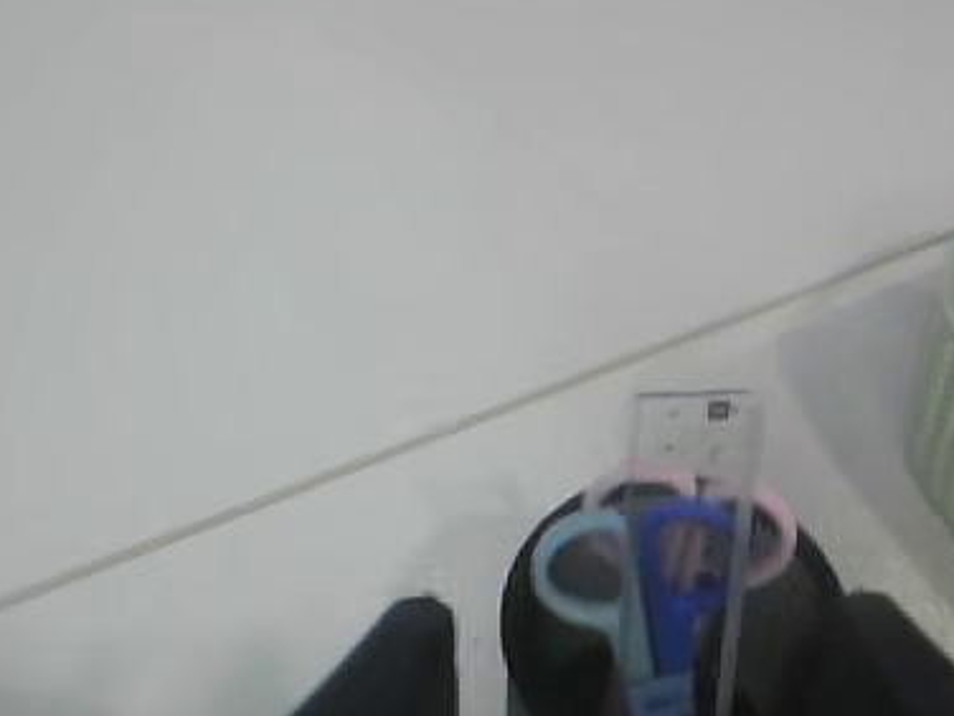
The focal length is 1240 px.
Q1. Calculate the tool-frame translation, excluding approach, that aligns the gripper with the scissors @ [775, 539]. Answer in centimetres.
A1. right by 3.3 centimetres, down by 7.5 centimetres

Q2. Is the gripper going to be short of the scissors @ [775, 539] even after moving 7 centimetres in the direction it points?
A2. yes

